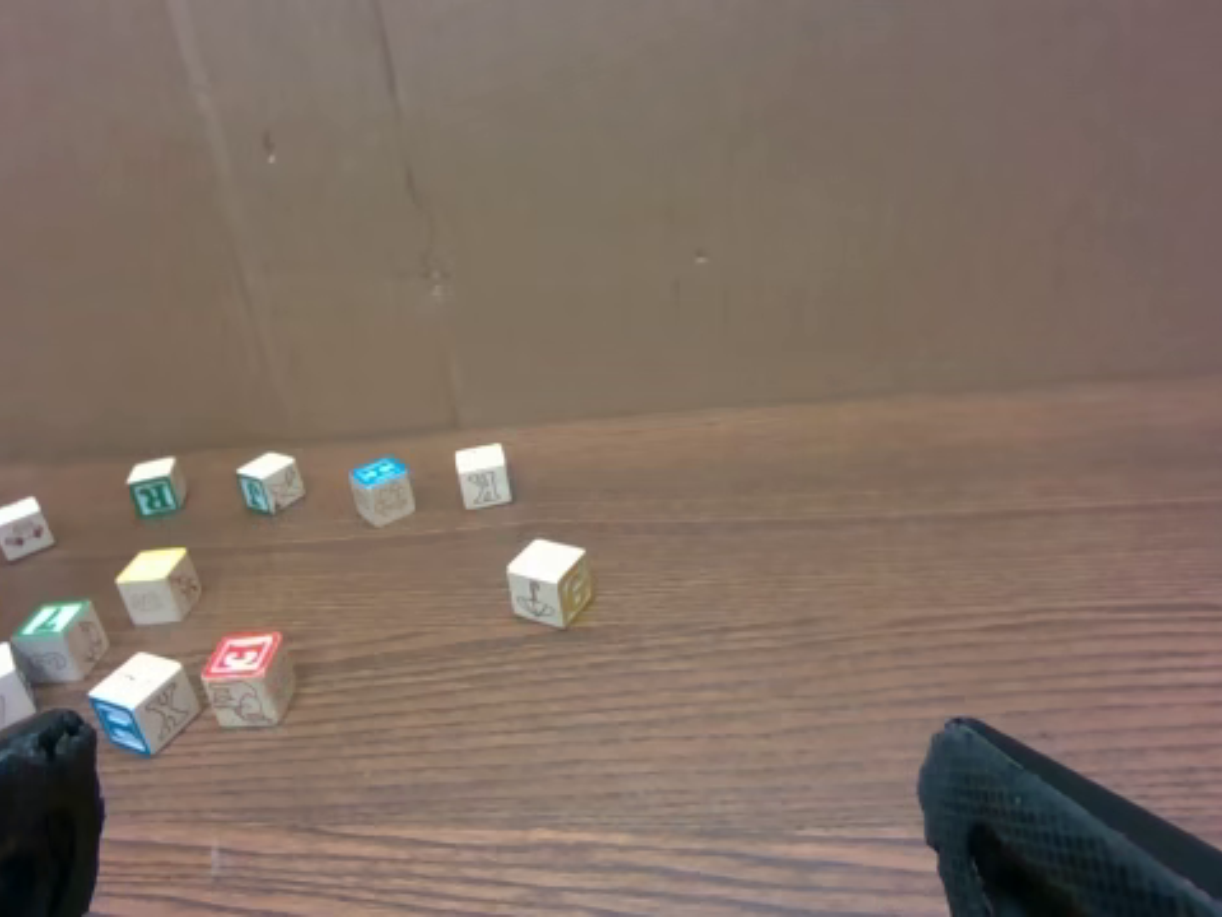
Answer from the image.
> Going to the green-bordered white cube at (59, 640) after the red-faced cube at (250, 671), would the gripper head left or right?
left
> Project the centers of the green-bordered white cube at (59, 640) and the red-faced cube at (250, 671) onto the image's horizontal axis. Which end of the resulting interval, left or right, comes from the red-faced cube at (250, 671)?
right
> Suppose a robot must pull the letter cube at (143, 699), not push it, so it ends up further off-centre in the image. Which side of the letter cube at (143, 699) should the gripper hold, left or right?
left
